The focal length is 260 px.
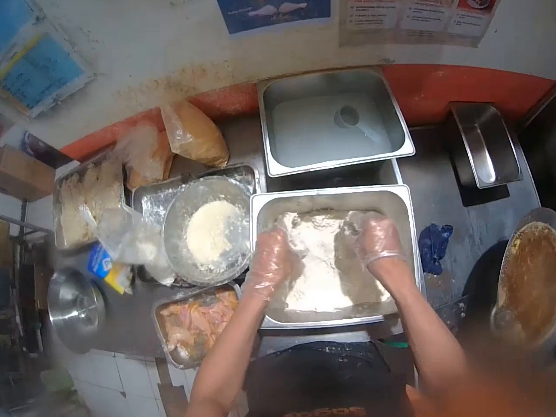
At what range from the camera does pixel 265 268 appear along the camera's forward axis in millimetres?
416

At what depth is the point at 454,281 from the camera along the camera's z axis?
0.71 m

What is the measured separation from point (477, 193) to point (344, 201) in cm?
61.1

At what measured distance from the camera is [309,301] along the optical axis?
21.32 inches

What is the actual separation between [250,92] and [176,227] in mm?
398

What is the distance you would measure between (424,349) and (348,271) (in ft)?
0.87

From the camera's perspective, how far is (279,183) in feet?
2.39

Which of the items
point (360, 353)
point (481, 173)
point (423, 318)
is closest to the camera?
point (423, 318)

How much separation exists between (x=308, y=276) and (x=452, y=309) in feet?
1.69

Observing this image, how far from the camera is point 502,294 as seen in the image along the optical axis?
0.49m

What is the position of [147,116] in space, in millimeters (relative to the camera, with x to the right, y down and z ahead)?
(-354, -245, 615)

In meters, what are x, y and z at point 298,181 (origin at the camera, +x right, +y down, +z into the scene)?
(0.057, -0.074, 0.723)

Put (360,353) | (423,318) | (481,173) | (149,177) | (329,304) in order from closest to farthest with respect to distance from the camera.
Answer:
(423,318), (360,353), (329,304), (149,177), (481,173)

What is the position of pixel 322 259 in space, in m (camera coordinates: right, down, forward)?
(0.100, 0.116, 0.588)

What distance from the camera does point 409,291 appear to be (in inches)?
13.86

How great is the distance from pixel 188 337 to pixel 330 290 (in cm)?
37.7

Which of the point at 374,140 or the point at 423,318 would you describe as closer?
the point at 423,318

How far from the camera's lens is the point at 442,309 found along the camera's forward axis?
2.095 feet

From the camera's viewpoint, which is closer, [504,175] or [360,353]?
[360,353]

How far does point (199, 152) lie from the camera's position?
0.62m

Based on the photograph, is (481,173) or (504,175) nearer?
(504,175)

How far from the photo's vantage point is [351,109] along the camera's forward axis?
608 mm

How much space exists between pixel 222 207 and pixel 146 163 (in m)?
0.25
